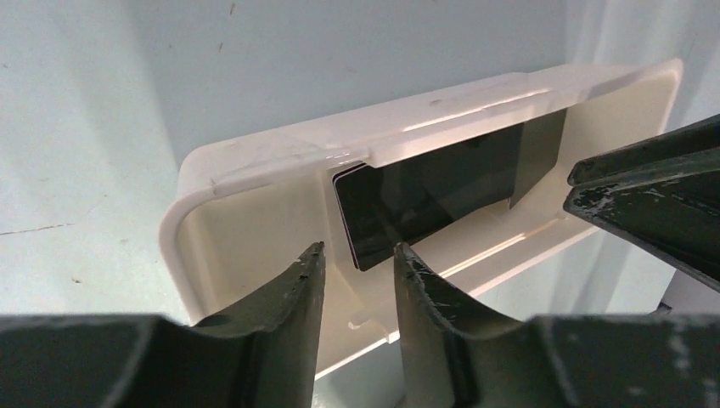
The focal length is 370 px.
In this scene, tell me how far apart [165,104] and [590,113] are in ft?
0.835

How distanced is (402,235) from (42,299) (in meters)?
0.165

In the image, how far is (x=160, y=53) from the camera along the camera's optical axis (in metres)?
0.133

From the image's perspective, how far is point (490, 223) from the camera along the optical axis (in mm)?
229

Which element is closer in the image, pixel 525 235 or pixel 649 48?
pixel 525 235

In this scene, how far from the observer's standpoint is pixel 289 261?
198mm

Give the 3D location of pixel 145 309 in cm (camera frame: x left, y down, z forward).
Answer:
(10.1, 4.9, 16.9)

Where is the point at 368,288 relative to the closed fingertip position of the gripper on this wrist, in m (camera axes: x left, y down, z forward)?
(-0.004, 0.025, 0.041)

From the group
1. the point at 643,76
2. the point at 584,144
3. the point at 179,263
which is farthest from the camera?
the point at 584,144

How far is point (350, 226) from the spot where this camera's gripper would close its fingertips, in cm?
3.9

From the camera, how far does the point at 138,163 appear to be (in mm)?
144

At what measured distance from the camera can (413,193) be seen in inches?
7.72

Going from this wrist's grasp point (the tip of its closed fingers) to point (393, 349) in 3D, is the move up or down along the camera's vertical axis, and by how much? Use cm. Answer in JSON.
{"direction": "down", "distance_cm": 9.2}

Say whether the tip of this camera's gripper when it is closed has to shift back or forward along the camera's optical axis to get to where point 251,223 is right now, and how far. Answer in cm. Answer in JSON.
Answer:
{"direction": "forward", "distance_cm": 2.8}

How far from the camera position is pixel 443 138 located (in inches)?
5.28

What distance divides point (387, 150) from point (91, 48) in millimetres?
106

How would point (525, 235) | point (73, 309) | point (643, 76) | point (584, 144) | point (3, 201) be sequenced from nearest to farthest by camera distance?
point (3, 201)
point (73, 309)
point (643, 76)
point (525, 235)
point (584, 144)

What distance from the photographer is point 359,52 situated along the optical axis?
170 millimetres

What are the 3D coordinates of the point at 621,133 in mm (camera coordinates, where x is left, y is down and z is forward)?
(-168, -46, 234)

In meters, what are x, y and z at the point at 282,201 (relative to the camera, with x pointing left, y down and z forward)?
(0.040, -0.002, 0.181)

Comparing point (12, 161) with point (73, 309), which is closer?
point (12, 161)

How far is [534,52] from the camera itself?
0.226m

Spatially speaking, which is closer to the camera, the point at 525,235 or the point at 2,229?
the point at 2,229

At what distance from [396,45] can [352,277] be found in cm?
12.1

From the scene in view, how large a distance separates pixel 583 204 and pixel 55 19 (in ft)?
0.660

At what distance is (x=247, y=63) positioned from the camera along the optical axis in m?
0.149

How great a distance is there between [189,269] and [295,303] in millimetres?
45
